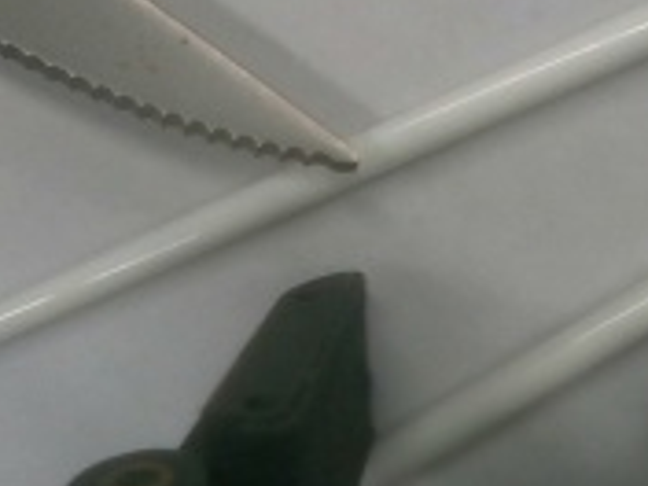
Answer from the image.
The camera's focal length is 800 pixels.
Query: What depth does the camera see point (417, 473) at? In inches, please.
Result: Around 4.1 in.
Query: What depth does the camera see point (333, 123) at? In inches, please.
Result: Around 4.2 in.
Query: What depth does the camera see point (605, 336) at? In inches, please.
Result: Around 3.9 in.
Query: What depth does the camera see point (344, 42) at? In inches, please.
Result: Around 4.2 in.
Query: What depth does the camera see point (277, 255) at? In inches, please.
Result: Around 4.3 in.
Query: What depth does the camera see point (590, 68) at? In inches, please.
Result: Around 4.0 in.
